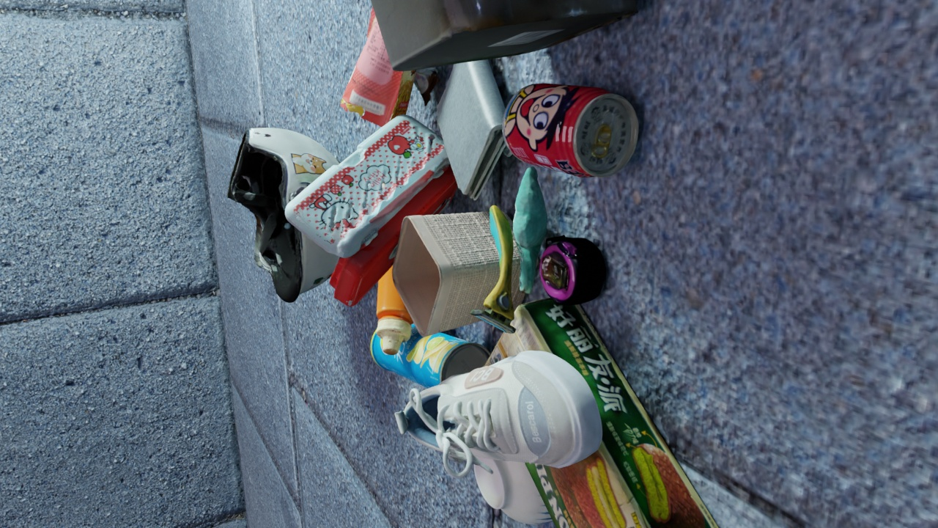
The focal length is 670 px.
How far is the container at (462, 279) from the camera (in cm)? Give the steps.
Edge pixels: (392, 272), (520, 272)
Real size ≈ 12.5 cm
Size in the image = 520 - 392 = 128 px
Distance from the camera = focal length · real size / size in the image = 670 · 12.5 / 128 = 65.4 cm
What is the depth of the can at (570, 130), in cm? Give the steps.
Edge pixels: (502, 130), (638, 130)
Real size ≈ 10.5 cm
Size in the image = 638 - 502 = 136 px
Distance from the camera = focal length · real size / size in the image = 670 · 10.5 / 136 = 51.7 cm
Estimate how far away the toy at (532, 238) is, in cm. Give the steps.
Edge pixels: (529, 167), (529, 293)
Real size ≈ 11.1 cm
Size in the image = 293 - 167 = 126 px
Distance from the camera = focal length · real size / size in the image = 670 · 11.1 / 126 = 59.0 cm
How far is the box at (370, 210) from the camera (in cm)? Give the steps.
Edge pixels: (439, 135), (324, 250)
Real size ≈ 16.9 cm
Size in the image = √((439 - 324)² + (250 - 135)²) = 163 px
Distance from the camera = focal length · real size / size in the image = 670 · 16.9 / 163 = 69.5 cm
